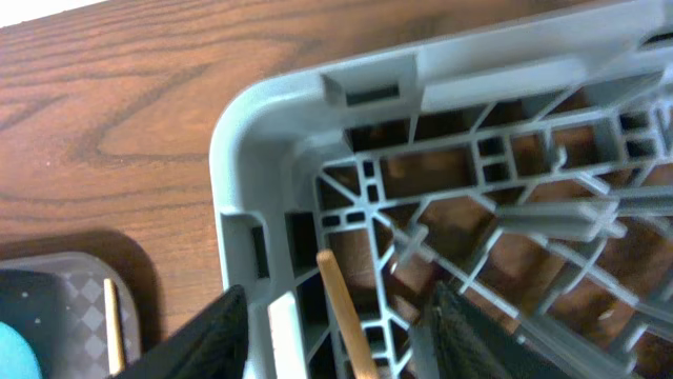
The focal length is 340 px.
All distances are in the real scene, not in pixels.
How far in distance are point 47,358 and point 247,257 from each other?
0.691ft

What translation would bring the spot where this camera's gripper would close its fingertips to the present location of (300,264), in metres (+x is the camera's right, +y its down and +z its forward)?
(-0.015, 0.001, 0.066)

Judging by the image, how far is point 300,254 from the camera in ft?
0.537

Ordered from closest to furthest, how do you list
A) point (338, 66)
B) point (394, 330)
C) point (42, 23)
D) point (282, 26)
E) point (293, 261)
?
1. point (338, 66)
2. point (293, 261)
3. point (394, 330)
4. point (282, 26)
5. point (42, 23)

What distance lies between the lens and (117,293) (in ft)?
0.711

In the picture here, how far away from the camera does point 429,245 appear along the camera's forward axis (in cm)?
19.1

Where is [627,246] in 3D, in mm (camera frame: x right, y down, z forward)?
(153, 31, 176)

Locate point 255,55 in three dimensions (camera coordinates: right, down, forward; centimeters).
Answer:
(-5.1, -8.6, 22.0)

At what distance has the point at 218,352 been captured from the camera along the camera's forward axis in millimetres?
73

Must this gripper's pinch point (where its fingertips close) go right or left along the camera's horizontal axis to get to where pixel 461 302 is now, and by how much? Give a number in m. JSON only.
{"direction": "right", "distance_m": 0.030}

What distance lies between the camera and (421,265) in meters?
0.190

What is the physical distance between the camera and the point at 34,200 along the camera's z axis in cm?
23.8

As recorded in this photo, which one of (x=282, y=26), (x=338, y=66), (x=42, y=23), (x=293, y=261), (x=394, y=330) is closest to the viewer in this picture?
(x=338, y=66)

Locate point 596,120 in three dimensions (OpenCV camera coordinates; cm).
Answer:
(13.3, -3.4, 17.1)

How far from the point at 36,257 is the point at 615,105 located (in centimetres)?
34.0

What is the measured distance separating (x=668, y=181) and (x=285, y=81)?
192 millimetres

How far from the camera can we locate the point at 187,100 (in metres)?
0.225

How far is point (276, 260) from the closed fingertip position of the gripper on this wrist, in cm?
4.0

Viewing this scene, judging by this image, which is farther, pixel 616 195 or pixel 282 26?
pixel 282 26

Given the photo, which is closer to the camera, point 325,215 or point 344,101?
point 344,101

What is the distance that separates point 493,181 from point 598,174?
0.166 feet

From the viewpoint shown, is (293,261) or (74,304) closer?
(293,261)

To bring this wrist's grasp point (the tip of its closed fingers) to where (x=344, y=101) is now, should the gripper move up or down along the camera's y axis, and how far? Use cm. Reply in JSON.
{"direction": "up", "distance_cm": 6.6}

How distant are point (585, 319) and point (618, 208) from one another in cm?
6.2

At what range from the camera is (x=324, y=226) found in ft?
0.617

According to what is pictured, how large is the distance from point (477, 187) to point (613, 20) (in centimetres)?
9.1

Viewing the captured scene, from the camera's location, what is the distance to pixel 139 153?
22.7 cm
